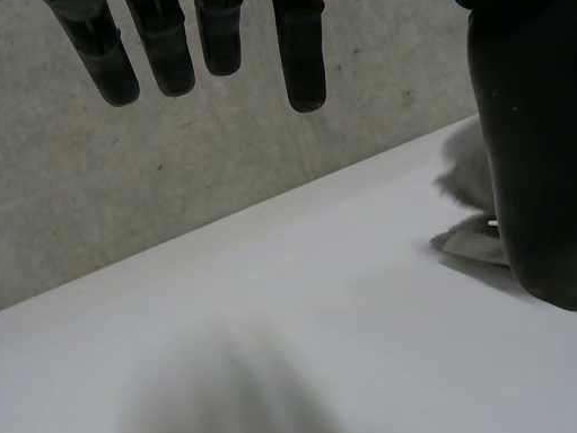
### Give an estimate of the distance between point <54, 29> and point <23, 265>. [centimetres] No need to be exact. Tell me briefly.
My estimate is 30 cm.

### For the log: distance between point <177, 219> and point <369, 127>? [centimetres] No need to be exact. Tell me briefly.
The distance is about 34 cm.

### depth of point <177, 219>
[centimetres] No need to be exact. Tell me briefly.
That's 64 cm.

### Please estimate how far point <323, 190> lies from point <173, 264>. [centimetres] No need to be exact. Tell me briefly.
They're about 23 cm apart.

